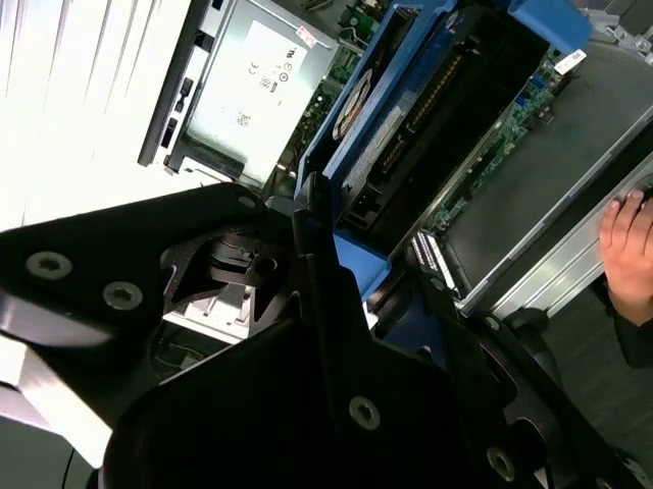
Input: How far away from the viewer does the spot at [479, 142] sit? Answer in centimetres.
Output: 12.5
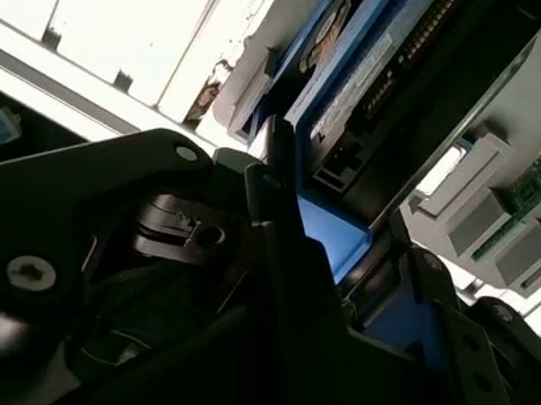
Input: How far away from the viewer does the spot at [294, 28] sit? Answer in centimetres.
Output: 24.5
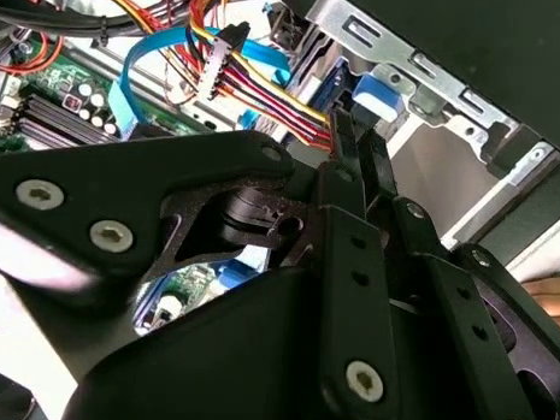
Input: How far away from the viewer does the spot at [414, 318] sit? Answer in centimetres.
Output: 9.2
